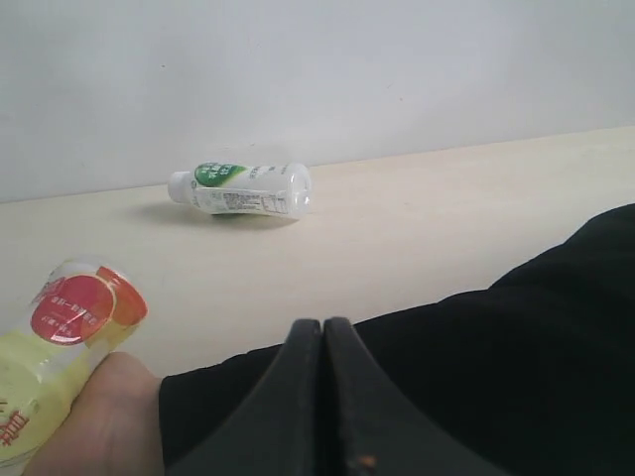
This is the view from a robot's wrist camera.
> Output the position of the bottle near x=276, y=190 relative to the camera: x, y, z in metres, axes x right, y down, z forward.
(-0.044, -0.032, 0.544)
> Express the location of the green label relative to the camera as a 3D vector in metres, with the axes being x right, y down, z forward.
(-0.123, -0.054, 0.584)
